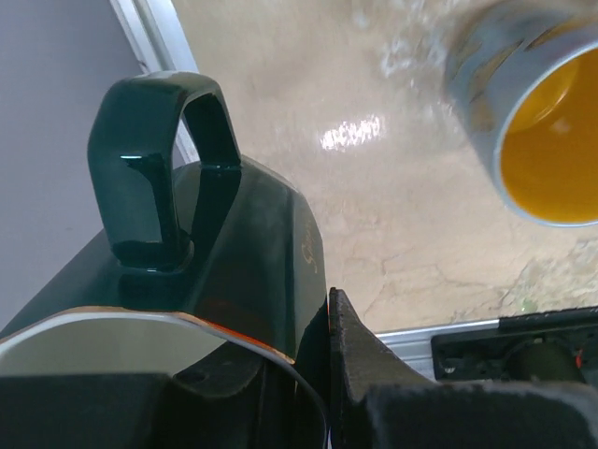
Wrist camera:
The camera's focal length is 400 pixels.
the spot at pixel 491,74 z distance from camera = 17.5 cm.
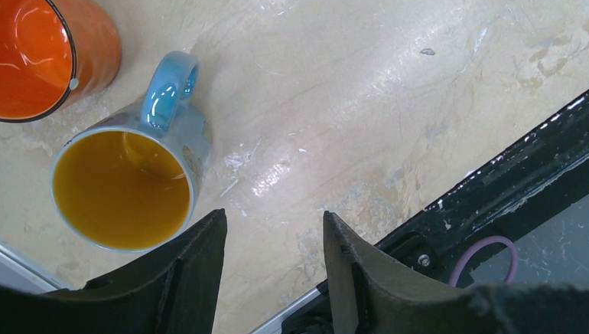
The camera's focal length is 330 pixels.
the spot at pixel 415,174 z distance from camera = 34.7 cm.
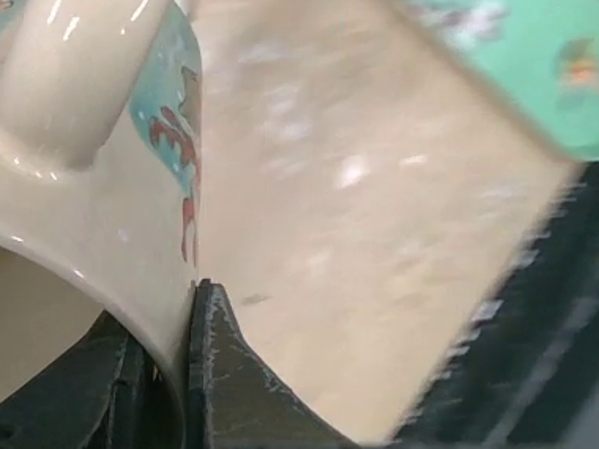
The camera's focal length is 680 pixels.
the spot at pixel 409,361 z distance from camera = 50.0 cm.
